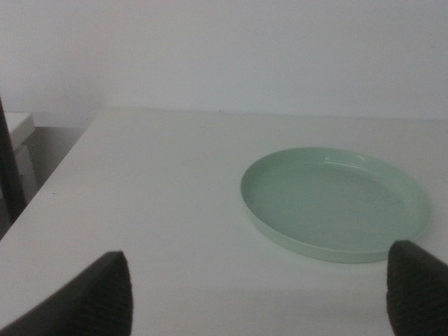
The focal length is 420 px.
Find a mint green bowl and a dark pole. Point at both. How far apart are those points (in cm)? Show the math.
Mint green bowl: pixel (335, 203), depth ≈ 42.6 cm
Dark pole: pixel (3, 158), depth ≈ 39.8 cm
Gap across the image ≈ 32.1 cm
Depth gap = 42.6 − 39.8 = 2.8 cm
Total distance = √(gap across the image² + depth gap²) = √(32.1² + 2.8²) = 32.2 cm
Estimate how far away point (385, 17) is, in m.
0.56
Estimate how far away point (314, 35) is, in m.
0.57
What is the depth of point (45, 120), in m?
0.63
